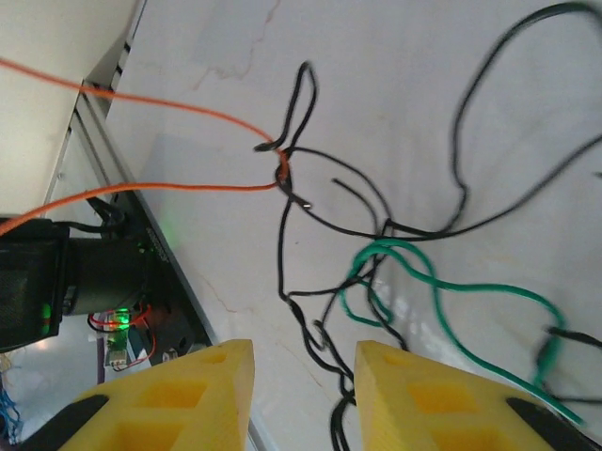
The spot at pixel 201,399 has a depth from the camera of 64 millimetres.
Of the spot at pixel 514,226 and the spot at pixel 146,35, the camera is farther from the spot at pixel 146,35.
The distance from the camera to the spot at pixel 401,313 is 172 millimetres.
